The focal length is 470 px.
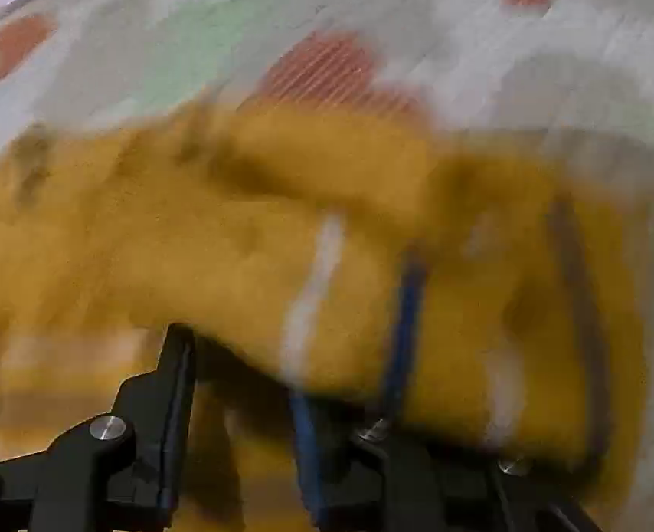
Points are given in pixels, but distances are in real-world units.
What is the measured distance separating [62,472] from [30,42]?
14.42 inches

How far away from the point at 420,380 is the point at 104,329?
0.10 meters

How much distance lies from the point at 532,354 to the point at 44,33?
15.12 inches

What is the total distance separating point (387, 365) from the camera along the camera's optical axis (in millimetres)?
95

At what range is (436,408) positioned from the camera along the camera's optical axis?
9.1cm

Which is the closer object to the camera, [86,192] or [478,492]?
[478,492]

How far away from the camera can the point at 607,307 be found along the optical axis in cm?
10.9

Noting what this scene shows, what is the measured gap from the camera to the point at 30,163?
20.3 centimetres

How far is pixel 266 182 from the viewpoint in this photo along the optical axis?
0.495 ft

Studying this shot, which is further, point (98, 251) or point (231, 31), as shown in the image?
point (231, 31)

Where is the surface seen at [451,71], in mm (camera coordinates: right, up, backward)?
(51, 73, -168)

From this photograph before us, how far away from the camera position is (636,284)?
4.24 inches

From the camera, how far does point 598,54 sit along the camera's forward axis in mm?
152

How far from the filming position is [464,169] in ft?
0.44

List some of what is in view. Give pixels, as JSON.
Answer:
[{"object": "shirt", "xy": [394, 269]}]

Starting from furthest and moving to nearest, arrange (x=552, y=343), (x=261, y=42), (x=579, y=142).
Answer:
1. (x=261, y=42)
2. (x=579, y=142)
3. (x=552, y=343)

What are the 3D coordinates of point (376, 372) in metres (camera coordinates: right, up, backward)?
(0.010, -0.022, -0.094)

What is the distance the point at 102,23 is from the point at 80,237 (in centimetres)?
19.2
